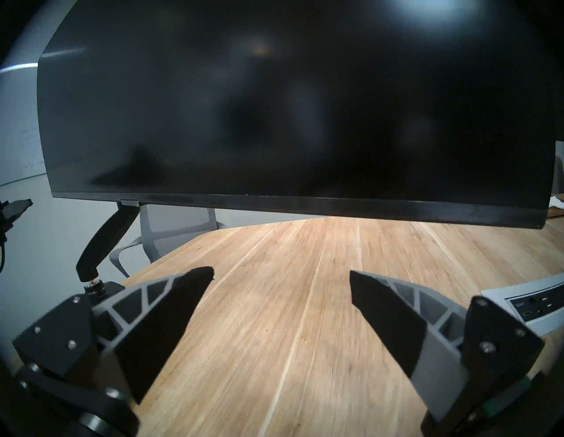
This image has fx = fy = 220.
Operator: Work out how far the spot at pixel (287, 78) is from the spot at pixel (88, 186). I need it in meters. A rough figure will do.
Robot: 0.37 meters
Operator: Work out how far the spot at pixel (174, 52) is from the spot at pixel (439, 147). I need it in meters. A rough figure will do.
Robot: 0.22 meters
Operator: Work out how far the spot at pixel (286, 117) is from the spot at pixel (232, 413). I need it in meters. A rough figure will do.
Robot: 0.28 meters
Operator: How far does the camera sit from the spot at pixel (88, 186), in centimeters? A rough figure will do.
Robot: 31 centimeters
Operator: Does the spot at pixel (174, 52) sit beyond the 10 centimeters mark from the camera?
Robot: yes
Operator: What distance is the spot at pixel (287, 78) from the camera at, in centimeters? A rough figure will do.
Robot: 14 centimeters
